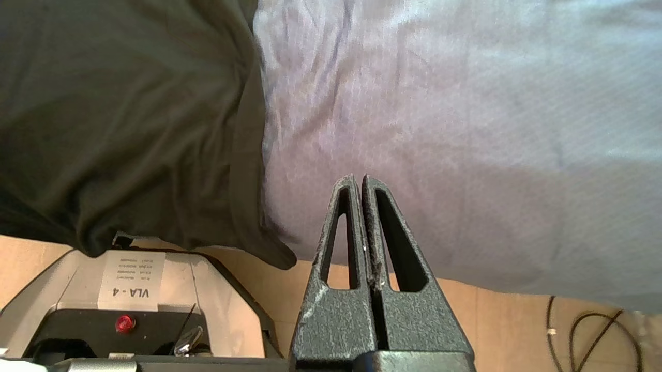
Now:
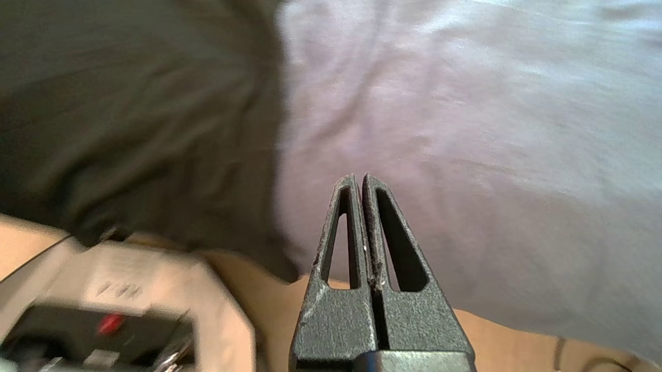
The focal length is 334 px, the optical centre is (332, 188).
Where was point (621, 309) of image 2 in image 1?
[582, 263]
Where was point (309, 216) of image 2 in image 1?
[298, 206]
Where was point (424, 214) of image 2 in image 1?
[401, 195]
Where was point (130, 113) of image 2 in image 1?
[125, 128]
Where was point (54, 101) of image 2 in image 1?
[54, 124]
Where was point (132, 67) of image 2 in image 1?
[121, 86]
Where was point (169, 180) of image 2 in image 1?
[167, 185]
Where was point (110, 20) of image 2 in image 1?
[97, 44]
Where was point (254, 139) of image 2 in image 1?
[240, 141]
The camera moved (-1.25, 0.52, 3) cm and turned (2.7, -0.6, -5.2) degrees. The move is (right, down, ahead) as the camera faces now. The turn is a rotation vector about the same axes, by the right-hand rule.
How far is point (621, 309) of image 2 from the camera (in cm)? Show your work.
In image 1: (582, 263)
Lens distortion: small
Without the rotation = (582, 263) rotated by (-2.7, 0.6, 5.2) degrees = (582, 303)
Shift in x = 582 − 621 = -39 px
Pixels from centre = 582 − 332 = 250 px
Depth = (focal length × move right − pixels from centre × move ahead) / shift = (334 × (-1.25) − 250 × 3) / (-39) = (-417.5 − 750) / (-39) = -1167.5 / (-39) = 29.9 cm
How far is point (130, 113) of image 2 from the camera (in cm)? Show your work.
In image 1: (125, 128)
Lens distortion: small
Without the rotation = (125, 128) rotated by (-2.7, 0.6, 5.2) degrees = (137, 126)
Shift in y = 126 − 113 = 13 px
Pixels from centre = 126 − 188 = -62 px
Depth = (focal length × move down − pixels from centre × move ahead) / shift = (334 × 0.52 − (-62) × 3) / 13 = (173.68 − (-186)) / 13 = 359.68 / 13 = 27.7 cm
